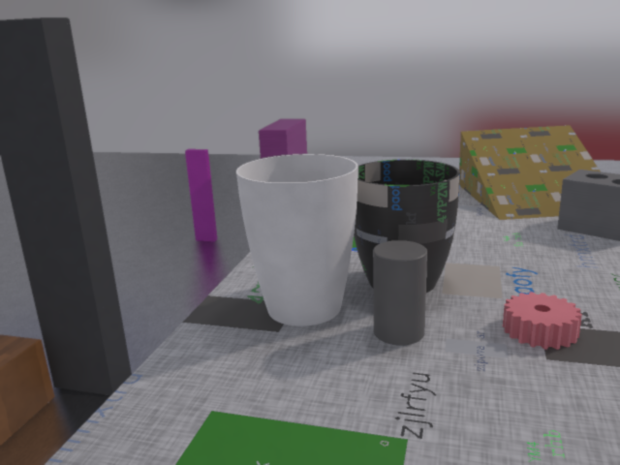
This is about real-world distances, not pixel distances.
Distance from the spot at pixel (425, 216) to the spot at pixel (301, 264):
111 mm
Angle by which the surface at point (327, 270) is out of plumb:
9°
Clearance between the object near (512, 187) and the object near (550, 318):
236 mm
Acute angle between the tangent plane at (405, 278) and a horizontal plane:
90°
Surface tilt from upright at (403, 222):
3°
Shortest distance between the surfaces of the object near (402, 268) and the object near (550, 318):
61 mm
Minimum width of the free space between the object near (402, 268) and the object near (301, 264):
25 mm
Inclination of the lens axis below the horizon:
20°
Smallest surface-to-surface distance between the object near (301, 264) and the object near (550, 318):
125 mm
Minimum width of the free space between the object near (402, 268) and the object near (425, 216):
26 mm
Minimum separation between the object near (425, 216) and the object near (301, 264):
6 mm
